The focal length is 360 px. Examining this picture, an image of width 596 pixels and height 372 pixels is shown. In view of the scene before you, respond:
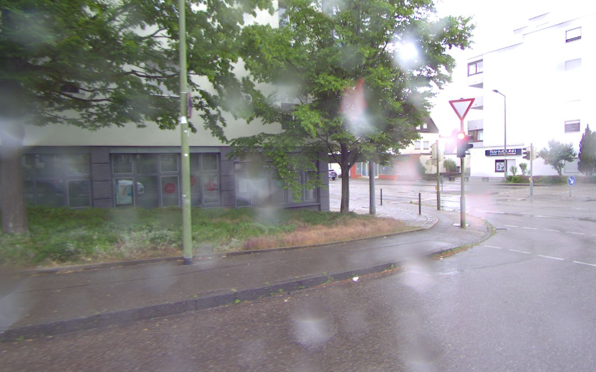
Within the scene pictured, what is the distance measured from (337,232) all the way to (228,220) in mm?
2719

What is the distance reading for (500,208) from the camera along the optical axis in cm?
1772

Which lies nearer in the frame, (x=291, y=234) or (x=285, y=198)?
(x=291, y=234)

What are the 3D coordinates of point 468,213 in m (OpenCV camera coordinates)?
(7.33, 1.14, 15.23)

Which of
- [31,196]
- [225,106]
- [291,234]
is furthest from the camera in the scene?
[31,196]

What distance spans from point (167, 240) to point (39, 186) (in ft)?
20.0

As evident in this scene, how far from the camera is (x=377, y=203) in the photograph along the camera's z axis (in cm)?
1962

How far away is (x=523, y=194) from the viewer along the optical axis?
2267cm

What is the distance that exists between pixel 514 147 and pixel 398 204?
2612 centimetres

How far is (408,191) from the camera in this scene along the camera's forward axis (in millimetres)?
29028

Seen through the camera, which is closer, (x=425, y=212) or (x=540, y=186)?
(x=425, y=212)

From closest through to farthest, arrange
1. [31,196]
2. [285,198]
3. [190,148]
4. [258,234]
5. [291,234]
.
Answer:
1. [258,234]
2. [291,234]
3. [31,196]
4. [190,148]
5. [285,198]

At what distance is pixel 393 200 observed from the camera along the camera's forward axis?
882 inches

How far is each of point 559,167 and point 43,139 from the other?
40766 millimetres

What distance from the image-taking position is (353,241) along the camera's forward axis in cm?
831

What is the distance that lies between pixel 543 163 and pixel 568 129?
376 centimetres

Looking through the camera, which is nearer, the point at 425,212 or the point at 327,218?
the point at 327,218

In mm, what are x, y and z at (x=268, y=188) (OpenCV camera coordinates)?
(-1123, 68, 13680)

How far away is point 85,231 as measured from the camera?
631 cm

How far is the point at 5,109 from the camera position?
5.70 meters

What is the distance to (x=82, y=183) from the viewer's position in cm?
1070

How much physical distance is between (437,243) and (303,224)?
126 inches

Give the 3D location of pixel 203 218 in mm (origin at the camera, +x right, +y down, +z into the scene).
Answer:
(-2262, 740, 8674)
